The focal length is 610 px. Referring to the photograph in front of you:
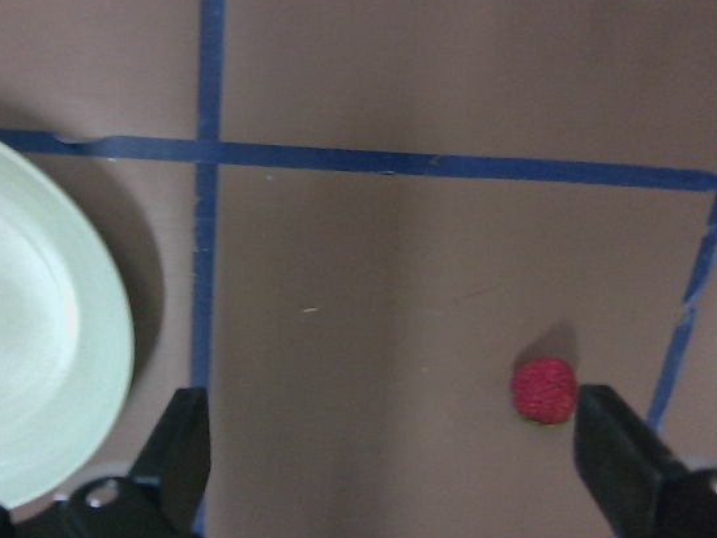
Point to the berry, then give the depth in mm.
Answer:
(542,389), 295 mm

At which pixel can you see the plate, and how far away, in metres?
(35,384), 0.288 metres

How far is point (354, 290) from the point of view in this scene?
28.9cm

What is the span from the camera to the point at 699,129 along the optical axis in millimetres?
273

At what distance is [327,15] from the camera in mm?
244

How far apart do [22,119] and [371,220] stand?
15.3 cm

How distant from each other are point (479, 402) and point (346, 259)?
0.106 m

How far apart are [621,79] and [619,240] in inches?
2.94

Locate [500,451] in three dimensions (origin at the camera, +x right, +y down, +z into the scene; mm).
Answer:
(76, 97, 330)

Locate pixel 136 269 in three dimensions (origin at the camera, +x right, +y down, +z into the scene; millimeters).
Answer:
(-101, 0, 276)

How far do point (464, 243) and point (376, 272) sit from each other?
0.043 metres

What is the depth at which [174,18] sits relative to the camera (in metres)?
0.240

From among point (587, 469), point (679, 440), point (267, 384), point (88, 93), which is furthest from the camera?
point (679, 440)

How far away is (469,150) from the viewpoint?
26.9 cm

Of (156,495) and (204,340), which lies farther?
(204,340)

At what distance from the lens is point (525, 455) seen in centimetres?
33.2

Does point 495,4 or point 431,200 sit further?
point 431,200

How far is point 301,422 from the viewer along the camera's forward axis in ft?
1.030

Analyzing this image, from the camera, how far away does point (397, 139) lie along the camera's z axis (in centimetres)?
26.4
